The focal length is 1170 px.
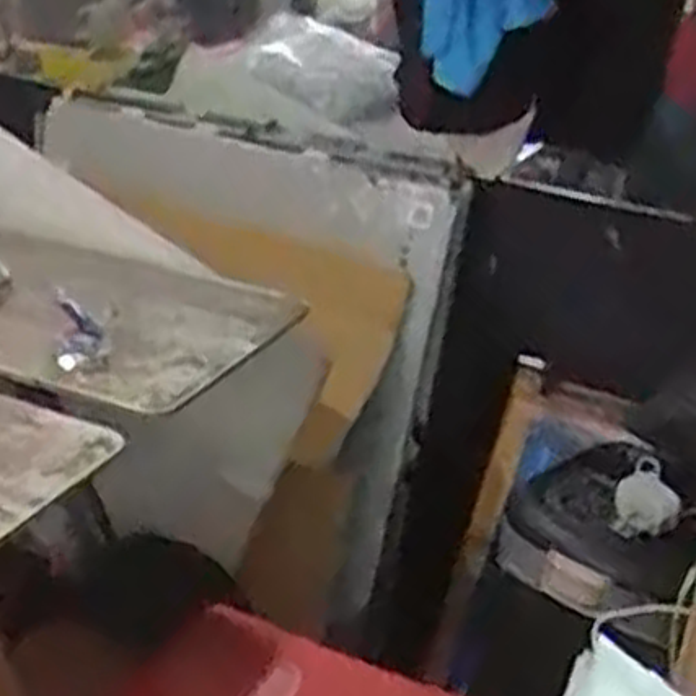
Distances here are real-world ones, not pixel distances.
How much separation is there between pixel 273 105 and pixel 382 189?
0.324m

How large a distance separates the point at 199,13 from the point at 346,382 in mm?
1380

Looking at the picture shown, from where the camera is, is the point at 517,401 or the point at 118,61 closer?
the point at 517,401

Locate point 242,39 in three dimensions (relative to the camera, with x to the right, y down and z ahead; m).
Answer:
(-0.239, -0.694, 2.668)

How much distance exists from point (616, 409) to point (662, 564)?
426 millimetres

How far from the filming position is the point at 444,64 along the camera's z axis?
1559 millimetres

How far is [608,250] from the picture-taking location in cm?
168.8

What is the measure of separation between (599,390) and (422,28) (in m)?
0.563

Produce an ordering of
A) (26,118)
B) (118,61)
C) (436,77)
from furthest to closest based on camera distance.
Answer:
(118,61)
(26,118)
(436,77)

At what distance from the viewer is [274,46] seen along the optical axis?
2.604 metres

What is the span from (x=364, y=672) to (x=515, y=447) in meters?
0.591

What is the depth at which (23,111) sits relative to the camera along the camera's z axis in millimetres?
2024

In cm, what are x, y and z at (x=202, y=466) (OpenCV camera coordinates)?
(-22.0, 18.0, 176.8)

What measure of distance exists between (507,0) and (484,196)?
1.267 ft

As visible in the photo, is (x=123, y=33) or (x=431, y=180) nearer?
(x=431, y=180)

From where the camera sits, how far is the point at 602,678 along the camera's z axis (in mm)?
624

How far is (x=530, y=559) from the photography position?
1.302 m

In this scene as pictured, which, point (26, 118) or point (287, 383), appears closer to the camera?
point (287, 383)

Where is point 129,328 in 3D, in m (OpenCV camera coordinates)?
(-0.267, -0.024, 1.431)

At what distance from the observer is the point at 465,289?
1.888m

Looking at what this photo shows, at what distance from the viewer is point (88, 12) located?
9.263 feet

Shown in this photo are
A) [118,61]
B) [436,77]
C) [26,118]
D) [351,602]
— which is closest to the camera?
[436,77]

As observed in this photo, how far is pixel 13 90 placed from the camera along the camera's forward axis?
202.4 centimetres
